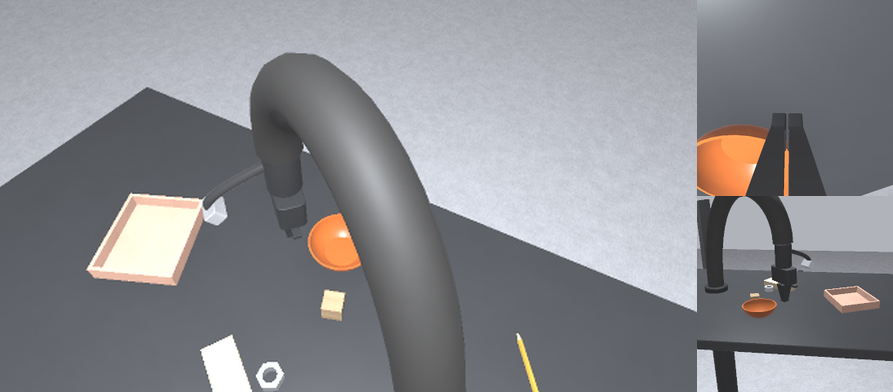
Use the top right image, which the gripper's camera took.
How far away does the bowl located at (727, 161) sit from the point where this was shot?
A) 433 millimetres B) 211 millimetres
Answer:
B) 211 millimetres
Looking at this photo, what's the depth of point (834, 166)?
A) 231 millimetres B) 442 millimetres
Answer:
A) 231 millimetres
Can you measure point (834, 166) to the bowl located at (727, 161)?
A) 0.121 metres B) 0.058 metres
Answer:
A) 0.121 metres
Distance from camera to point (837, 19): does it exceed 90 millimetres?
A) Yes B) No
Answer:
A) Yes
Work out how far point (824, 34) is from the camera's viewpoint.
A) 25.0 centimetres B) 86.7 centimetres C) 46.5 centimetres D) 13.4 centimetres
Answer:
D) 13.4 centimetres
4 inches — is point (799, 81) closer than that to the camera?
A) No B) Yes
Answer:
A) No
